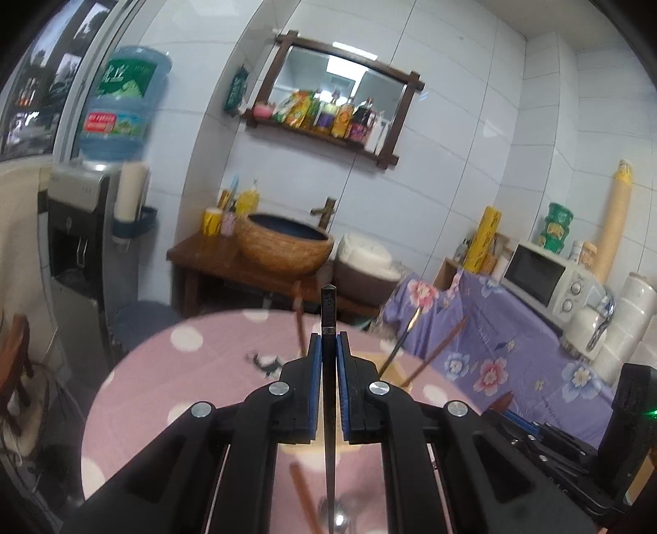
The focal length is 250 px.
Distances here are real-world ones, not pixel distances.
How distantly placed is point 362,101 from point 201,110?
76.4cm

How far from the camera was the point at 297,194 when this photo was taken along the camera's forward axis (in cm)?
116.3

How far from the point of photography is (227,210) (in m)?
1.045

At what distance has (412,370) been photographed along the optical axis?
1.935ft

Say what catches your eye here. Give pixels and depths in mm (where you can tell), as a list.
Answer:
- water dispenser (82, 229)
- microwave (550, 279)
- purple floral-covered counter (513, 341): 736 mm
- pink dotted table (197, 362): 391 mm
- black chopstick (328, 311): 115 mm

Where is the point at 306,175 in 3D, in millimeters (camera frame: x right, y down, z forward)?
(-106, -478, 1131)

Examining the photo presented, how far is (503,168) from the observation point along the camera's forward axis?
3.836 feet

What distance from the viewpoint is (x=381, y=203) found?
1216mm

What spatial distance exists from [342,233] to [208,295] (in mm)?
702

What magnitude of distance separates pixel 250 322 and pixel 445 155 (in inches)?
48.89

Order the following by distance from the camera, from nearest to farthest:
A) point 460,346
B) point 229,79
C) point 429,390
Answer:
point 429,390 < point 229,79 < point 460,346

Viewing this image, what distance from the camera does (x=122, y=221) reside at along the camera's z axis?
53.9 cm

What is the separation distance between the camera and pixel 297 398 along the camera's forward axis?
75mm

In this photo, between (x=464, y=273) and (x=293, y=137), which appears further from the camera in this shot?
(x=464, y=273)

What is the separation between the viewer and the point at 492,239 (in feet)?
3.636

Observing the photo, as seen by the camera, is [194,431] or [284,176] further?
[284,176]

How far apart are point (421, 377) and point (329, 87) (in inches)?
49.43

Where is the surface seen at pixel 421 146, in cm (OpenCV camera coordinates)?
(47.5, -66.4, 111.2)
